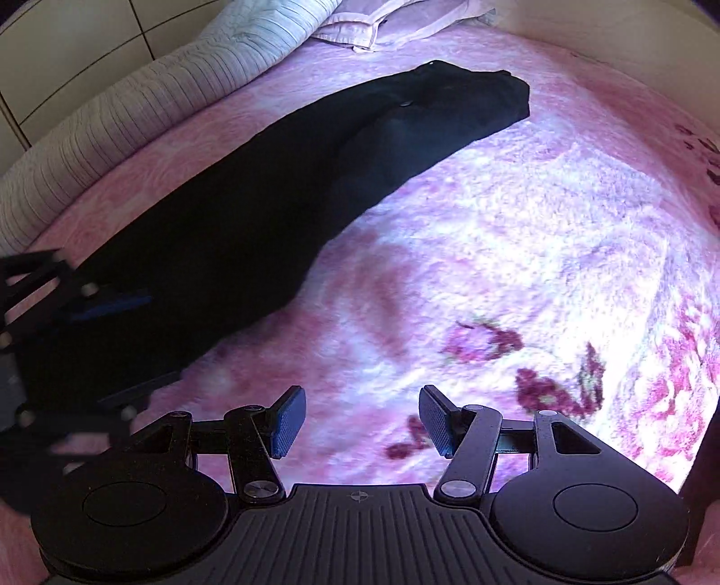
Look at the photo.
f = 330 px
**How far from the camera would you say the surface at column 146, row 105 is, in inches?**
The surface at column 146, row 105 is at a depth of 17 inches.

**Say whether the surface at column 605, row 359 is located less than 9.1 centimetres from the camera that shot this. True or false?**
False

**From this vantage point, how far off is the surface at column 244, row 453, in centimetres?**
From the lens, the surface at column 244, row 453 is about 7 centimetres away.

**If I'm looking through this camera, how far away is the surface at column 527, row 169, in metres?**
Measured from the camera, the surface at column 527, row 169 is 0.28 metres away.

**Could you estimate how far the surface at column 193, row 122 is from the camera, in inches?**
The camera is separated from the surface at column 193, row 122 by 19 inches.

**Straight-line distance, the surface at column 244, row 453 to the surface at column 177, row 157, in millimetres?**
Measured in 3D, the distance from the surface at column 244, row 453 to the surface at column 177, row 157 is 497 millimetres.

